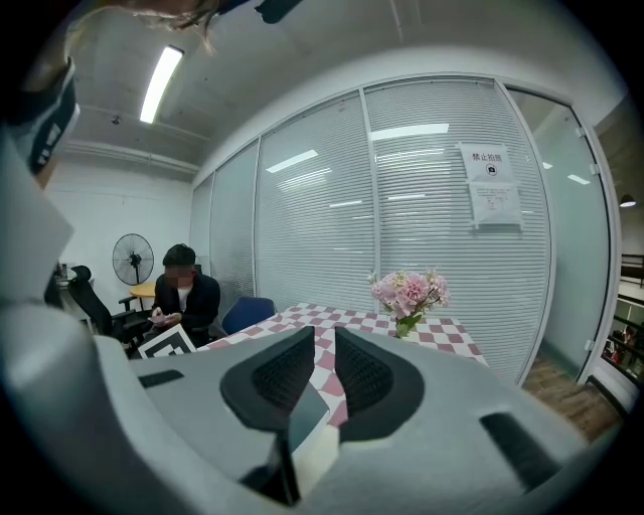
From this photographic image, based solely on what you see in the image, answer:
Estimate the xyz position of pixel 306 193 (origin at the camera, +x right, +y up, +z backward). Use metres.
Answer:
(-0.125, 0.443, -1.065)

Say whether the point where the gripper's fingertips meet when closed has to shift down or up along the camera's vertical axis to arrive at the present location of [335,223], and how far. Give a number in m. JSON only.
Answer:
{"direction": "up", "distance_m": 0.246}

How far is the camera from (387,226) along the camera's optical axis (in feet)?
2.654

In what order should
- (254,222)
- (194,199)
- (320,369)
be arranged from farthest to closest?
(194,199), (254,222), (320,369)

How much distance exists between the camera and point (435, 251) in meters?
0.690

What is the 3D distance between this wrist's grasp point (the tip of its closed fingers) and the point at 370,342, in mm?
44

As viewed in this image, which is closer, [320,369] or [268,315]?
[320,369]

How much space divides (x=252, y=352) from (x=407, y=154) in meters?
1.059

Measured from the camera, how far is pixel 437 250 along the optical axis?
68.4 centimetres

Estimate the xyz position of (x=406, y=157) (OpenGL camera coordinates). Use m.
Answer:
(0.483, 0.563, -0.732)

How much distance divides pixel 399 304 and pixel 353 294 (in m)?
0.658

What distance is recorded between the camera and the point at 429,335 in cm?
54.1

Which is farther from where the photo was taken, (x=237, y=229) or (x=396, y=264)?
(x=237, y=229)

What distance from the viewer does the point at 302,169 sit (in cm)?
108.3

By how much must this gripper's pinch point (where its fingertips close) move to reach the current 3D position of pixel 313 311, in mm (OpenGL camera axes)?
(-56, -313, -813)

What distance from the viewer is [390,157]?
774 mm

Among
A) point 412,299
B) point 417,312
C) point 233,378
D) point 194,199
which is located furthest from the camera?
point 194,199

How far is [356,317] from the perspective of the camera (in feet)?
2.652

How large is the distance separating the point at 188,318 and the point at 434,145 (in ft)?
6.005

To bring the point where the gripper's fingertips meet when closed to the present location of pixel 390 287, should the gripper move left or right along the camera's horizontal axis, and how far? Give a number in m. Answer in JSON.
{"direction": "right", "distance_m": 0.154}

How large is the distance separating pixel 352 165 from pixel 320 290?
86.3 cm

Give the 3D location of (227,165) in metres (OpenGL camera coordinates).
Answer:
(-1.299, 1.202, -1.686)

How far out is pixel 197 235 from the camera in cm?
216.7

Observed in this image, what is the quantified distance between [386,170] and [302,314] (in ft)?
3.281

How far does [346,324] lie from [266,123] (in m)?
2.045

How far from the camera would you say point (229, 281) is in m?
1.633
